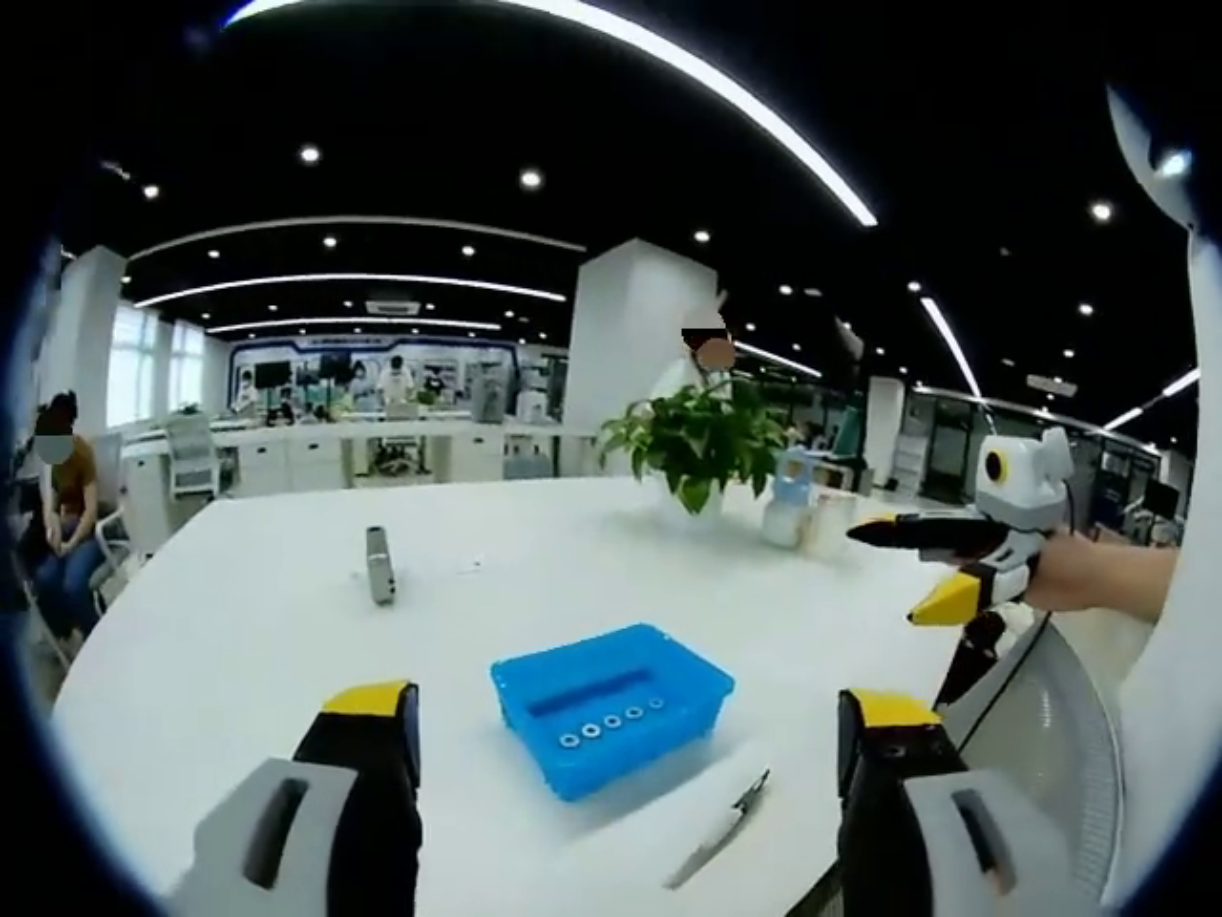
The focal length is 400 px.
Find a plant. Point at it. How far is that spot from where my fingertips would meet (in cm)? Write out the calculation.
Where the fingertips would meet: at (645, 685), depth ≈ 11.6 cm
Plant: at (707, 438), depth ≈ 70.2 cm
Forward = object depth - fingertip depth = 70.2 - 11.6 = 58.6 cm
Right of the fingertips ≈ 12.6 cm
Down from the fingertips ≈ -16.1 cm
Distance = √(forward² + right² + down²) = √(58.6² + 12.6² + (-16.1)²) = 62.1 cm
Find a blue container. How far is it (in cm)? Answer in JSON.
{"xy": [600, 705], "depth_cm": 32.3}
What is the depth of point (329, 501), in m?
0.768
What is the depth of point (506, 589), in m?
0.520
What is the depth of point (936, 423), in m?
4.443
